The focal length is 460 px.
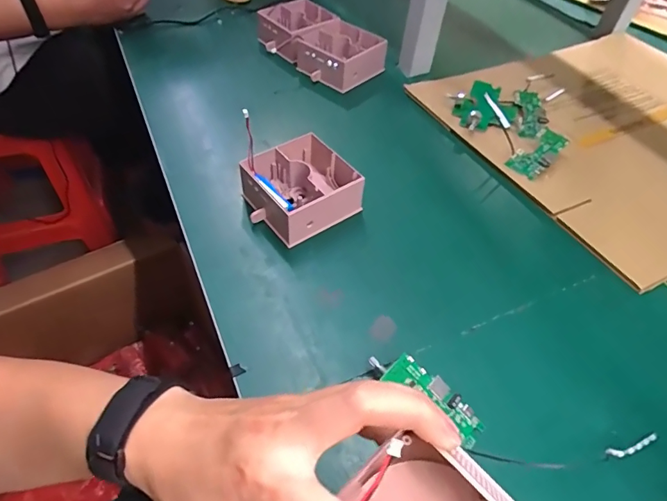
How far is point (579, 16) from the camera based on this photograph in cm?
95.4

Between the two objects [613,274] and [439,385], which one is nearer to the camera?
[439,385]

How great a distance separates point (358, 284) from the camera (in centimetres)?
45.7

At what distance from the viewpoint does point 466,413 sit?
14.83 inches

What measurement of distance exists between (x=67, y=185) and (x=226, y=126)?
0.723 meters

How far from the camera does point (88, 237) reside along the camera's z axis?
1253mm

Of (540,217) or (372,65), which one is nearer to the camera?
(540,217)

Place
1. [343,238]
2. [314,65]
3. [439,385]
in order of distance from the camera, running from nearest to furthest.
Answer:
[439,385]
[343,238]
[314,65]

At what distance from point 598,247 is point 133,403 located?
47.8 centimetres

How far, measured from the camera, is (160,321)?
1021 mm

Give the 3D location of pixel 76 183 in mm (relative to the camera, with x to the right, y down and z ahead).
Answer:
(-644, -169, 1110)

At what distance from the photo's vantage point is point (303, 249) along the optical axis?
1.604ft

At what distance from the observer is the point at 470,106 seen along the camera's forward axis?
0.640m

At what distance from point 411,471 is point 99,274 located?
0.845 meters

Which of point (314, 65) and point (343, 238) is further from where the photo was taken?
point (314, 65)

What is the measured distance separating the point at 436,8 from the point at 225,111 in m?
0.334

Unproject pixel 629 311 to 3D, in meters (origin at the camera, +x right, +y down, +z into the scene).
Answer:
(0.284, 0.058, 0.452)

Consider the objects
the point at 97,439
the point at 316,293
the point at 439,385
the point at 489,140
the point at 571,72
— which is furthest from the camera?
the point at 571,72

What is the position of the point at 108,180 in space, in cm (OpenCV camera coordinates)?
(-74.5, -23.2, 147.3)

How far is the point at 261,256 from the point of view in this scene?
47.5 cm

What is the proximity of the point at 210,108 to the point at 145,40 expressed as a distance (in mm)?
269

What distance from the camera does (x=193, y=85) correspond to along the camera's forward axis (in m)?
0.690

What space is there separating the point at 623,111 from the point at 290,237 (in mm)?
550
